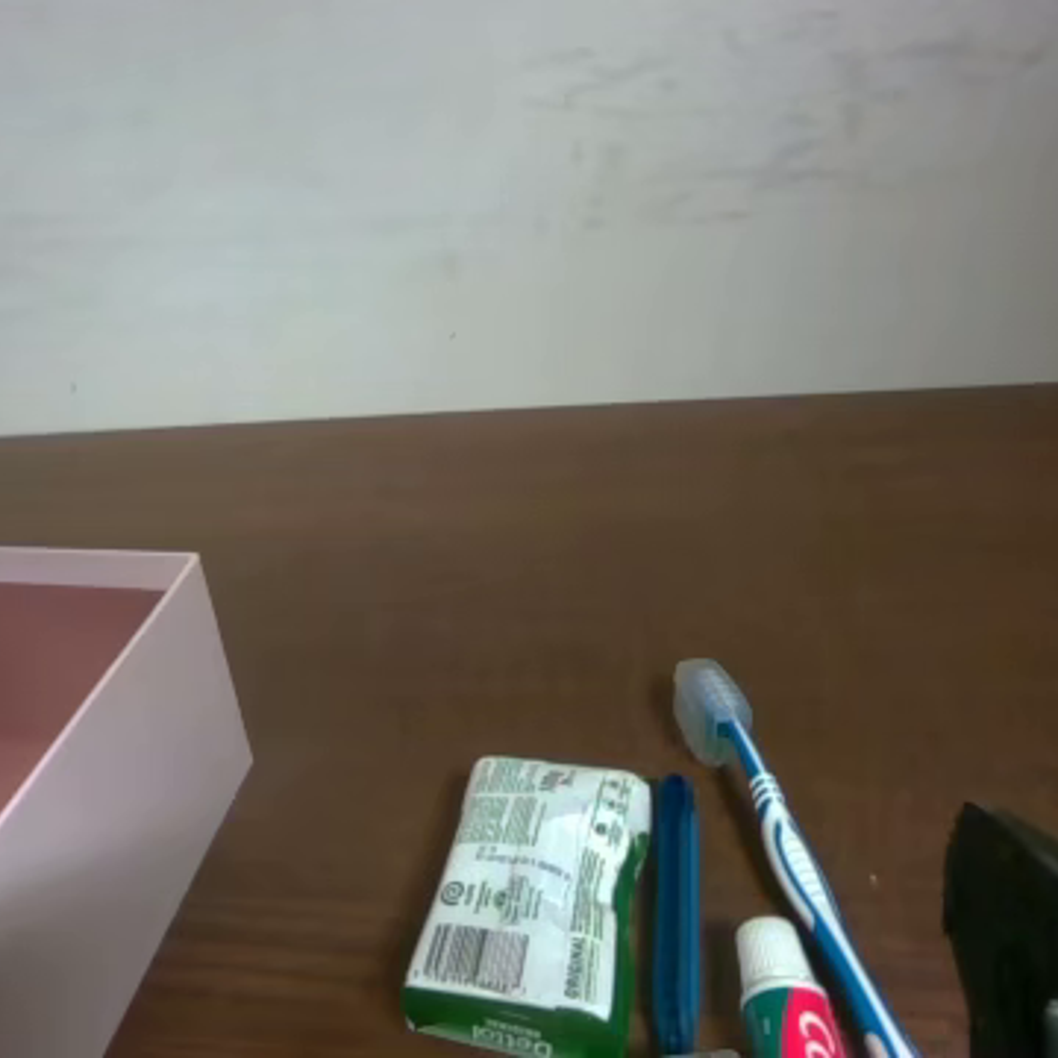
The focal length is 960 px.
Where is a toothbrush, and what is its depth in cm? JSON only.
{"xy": [706, 706], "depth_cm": 32.8}
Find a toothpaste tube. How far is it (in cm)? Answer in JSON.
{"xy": [786, 1000], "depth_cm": 22.9}
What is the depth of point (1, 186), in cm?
59.0
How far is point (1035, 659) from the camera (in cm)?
36.1
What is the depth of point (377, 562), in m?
0.478
